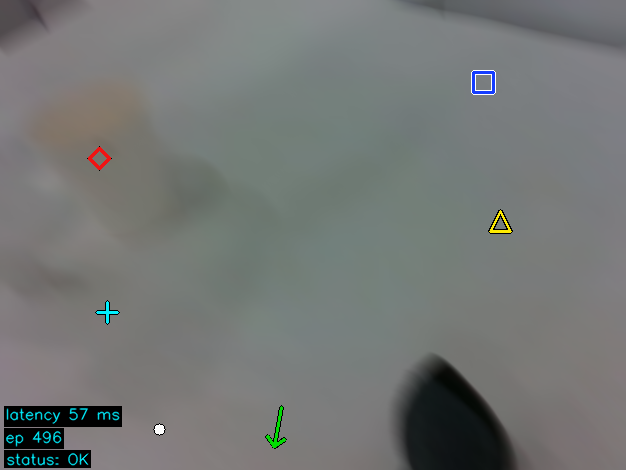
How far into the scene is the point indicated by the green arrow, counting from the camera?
0.276 m
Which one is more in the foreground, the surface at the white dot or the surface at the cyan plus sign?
the surface at the white dot
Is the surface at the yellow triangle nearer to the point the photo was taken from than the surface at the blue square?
yes
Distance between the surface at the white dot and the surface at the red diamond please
0.154 m
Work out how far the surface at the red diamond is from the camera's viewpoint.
0.339 m
